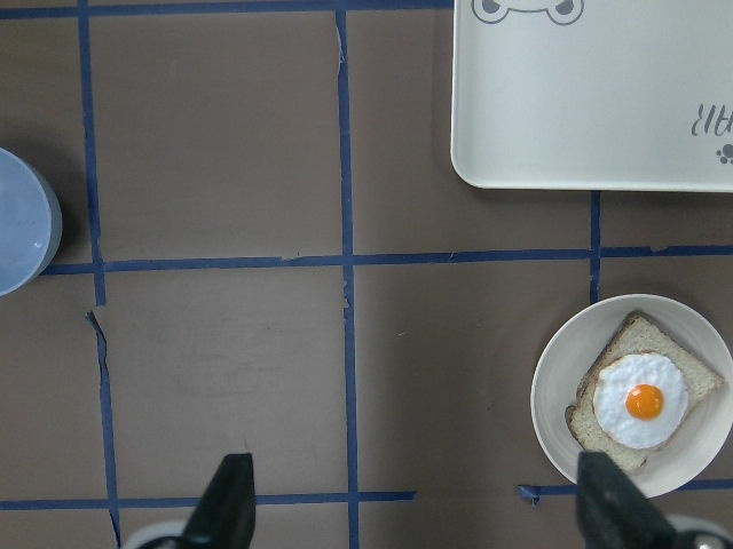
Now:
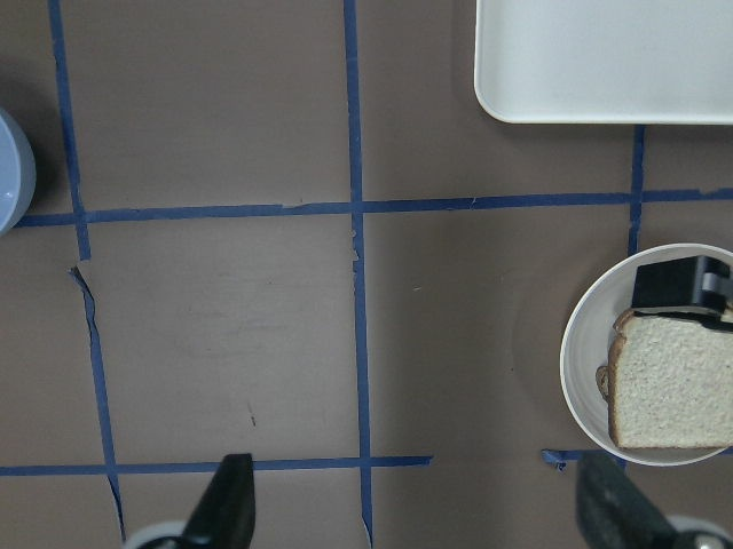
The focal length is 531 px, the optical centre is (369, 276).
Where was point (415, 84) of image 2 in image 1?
[399, 154]
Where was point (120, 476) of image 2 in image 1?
[121, 510]
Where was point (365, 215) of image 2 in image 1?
[355, 267]
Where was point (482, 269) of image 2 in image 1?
[460, 316]
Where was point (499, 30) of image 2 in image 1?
[472, 110]
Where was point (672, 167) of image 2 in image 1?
[626, 227]
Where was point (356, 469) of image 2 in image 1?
[344, 504]
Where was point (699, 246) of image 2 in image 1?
[650, 297]
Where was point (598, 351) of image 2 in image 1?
[566, 393]
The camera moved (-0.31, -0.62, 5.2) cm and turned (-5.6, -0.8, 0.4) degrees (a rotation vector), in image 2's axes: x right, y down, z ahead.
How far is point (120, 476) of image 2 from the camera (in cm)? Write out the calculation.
Match in image 1: (121, 510)
Lens distortion: small
With the camera's turn undone = (121, 510) rotated by (5.6, 0.8, -0.4) degrees = (140, 451)
Shift in y = 451 - 476 = -25 px
Pixels from centre = 451 - 276 = 175 px
Depth = (focal length * move down - pixels from centre * move ahead) / shift = (531 * (-0.62) - 175 * 5.2) / (-25) = (-329.22 - 910) / (-25) = -1239.22 / (-25) = 49.6 cm
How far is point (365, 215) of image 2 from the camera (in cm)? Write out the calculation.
Match in image 1: (355, 267)
Lens distortion: small
With the camera's turn undone = (355, 267) rotated by (5.6, 0.8, -0.4) degrees = (362, 215)
Shift in x = 362 - 365 = -3 px, too small to triangulate
Depth: about 45.9 cm
